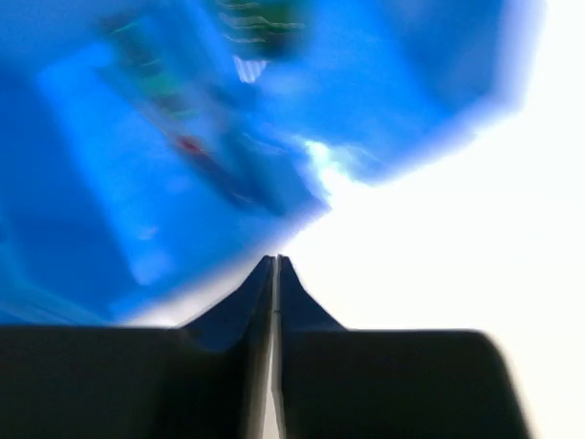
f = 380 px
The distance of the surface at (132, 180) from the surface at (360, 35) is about 215 millimetres.
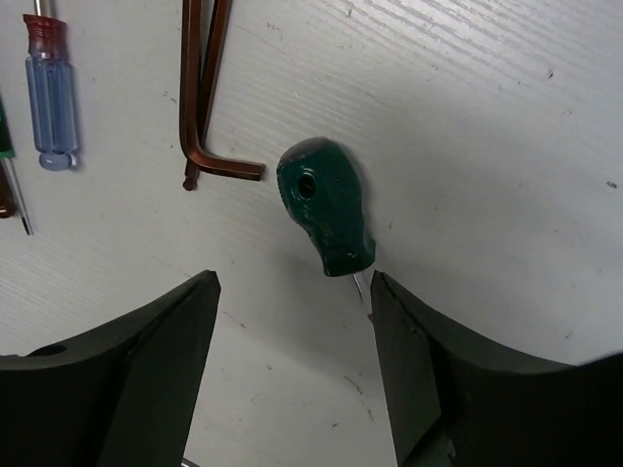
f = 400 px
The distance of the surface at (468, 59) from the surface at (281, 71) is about 77 millimetres.
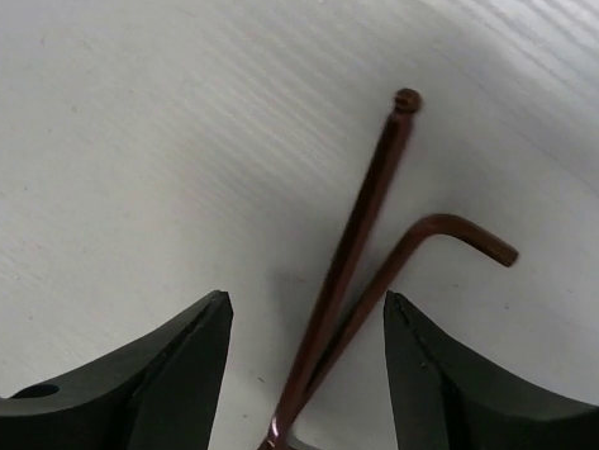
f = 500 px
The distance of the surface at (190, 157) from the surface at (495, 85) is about 102 millimetres.
